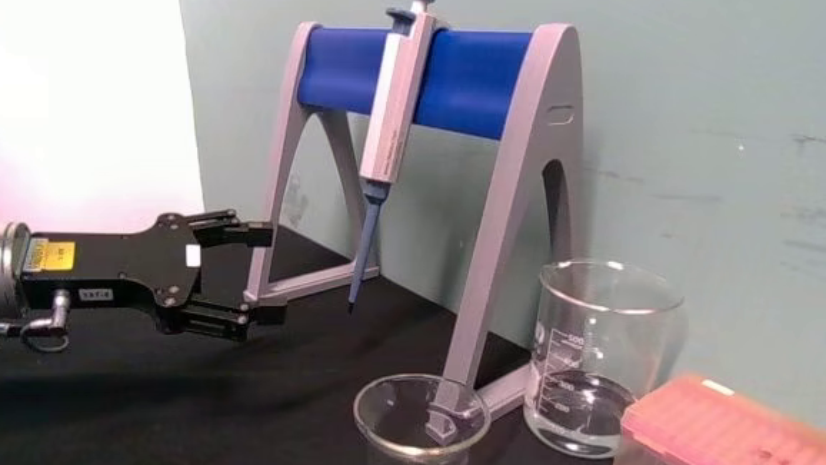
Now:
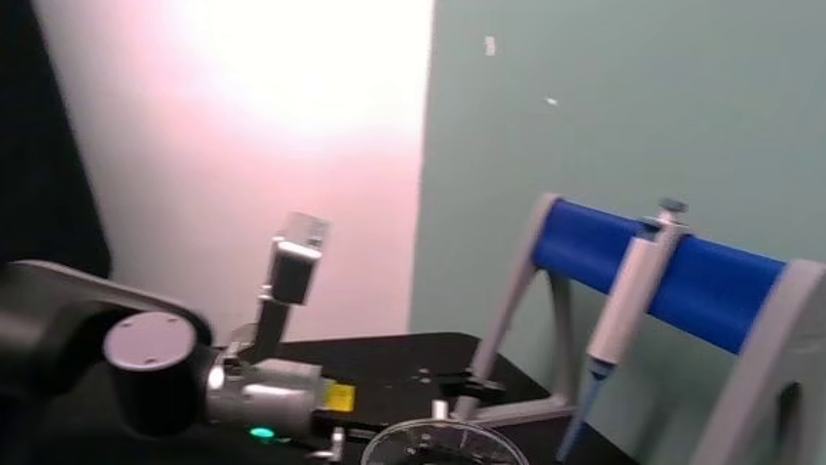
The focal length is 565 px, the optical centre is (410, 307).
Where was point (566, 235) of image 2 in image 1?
[328, 63]
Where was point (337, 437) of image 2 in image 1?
[59, 301]
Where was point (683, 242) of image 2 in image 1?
[438, 35]
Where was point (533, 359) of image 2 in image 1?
[333, 231]
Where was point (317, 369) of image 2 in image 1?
[17, 225]
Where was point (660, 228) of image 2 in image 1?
[413, 19]
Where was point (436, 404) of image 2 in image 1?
[190, 250]
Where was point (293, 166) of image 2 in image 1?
[11, 46]
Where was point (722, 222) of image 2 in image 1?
[482, 30]
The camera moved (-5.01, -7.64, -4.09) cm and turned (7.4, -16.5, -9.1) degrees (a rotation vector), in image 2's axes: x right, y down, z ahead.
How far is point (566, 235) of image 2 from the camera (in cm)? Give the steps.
Match in image 1: (328, 63)
Lens distortion: small
With the camera's turn undone = (328, 63) rotated by (-7.4, 16.5, 9.1) degrees = (524, 147)
Disparity in y = 147 - 235 = -88 px
Pixels from centre = 147 - 307 = -160 px
Depth = (focal length * move down - pixels from centre * move ahead) / disparity = (565 * (-7.64) - (-160) * (-4.09)) / (-88) = (-4316.6 - 654.4) / (-88) = -4971 / (-88) = 56.5 cm
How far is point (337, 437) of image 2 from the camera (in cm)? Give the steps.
Match in image 1: (59, 301)
Lens distortion: small
With the camera's turn undone = (59, 301) rotated by (-7.4, 16.5, 9.1) degrees = (253, 334)
Disparity in y = 334 - 437 = -103 px
Pixels from centre = 334 - 307 = 27 px
Depth = (focal length * move down - pixels from centre * move ahead) / disparity = (565 * (-7.64) - 27 * (-4.09)) / (-103) = (-4316.6 - (-110.43)) / (-103) = -4206.17 / (-103) = 40.8 cm
